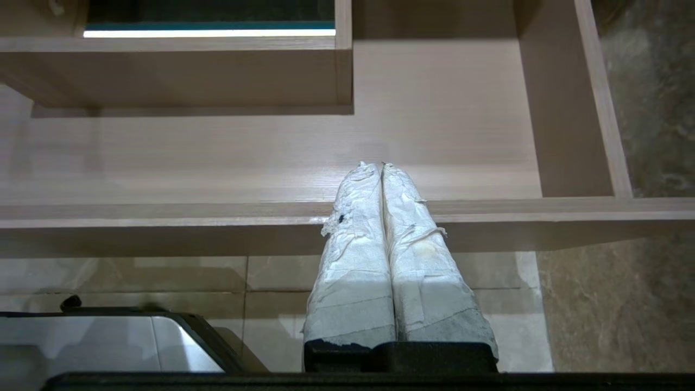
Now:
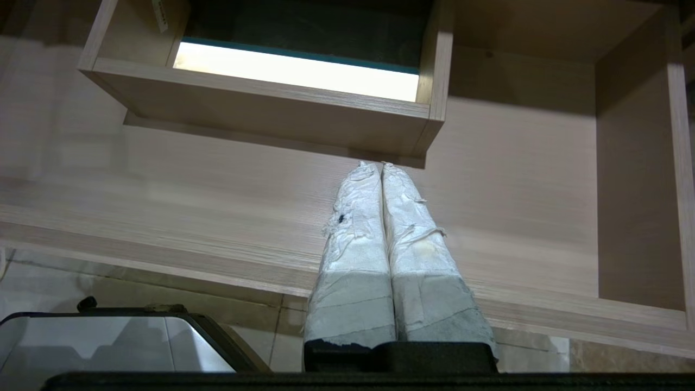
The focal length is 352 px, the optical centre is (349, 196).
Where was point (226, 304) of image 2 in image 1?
[188, 299]
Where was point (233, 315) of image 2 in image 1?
[198, 308]
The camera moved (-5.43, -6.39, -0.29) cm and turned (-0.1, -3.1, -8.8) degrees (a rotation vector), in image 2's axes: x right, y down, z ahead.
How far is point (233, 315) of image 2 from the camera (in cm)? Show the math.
Same point in image 1: (198, 308)
Lens distortion: small
Without the rotation = (198, 308) rotated by (0.1, 3.1, 8.8) degrees = (205, 282)
Shift in y = 282 - 315 = -33 px
Pixels from centre = 282 - 196 = 86 px
Depth = (focal length · move down - pixels from centre · move ahead) / shift = (352 · (-6.39) - 86 · (-0.29)) / (-33) = (-2249.28 - (-24.94)) / (-33) = -2224.34 / (-33) = 67.4 cm
